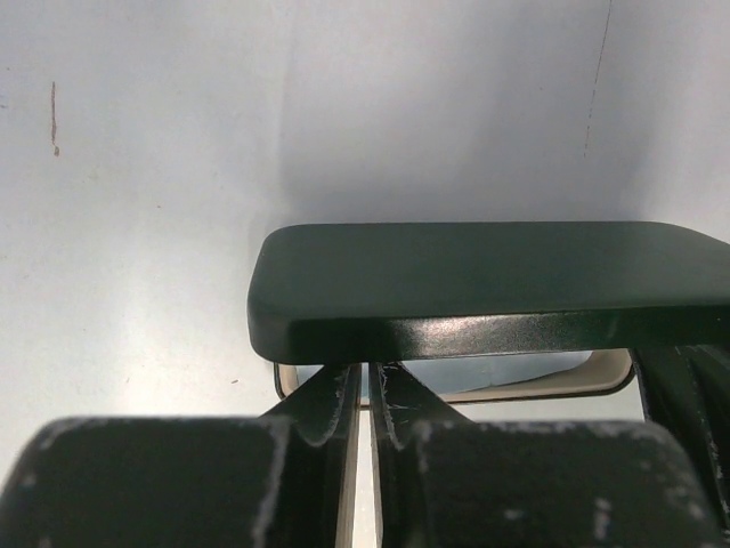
How long would a straight line from the surface at [359, 198] to the surface at [434, 226] be?
3.5 centimetres
Which one is farther, camera-wise: the surface at [434, 226] or the surface at [639, 500]?
the surface at [434, 226]
How far into the scene is the surface at [29, 113], counting from the camera?
15.9 centimetres
Checking: how far is the surface at [29, 113] from the surface at [639, 500]?
20.5 centimetres
Depth estimate for the surface at [532, 168], please.
18.6 centimetres
How far is the surface at [695, 134] from me, looking through this camera?
18.9 centimetres
Depth reading at the surface at [359, 198]?
18.2 centimetres
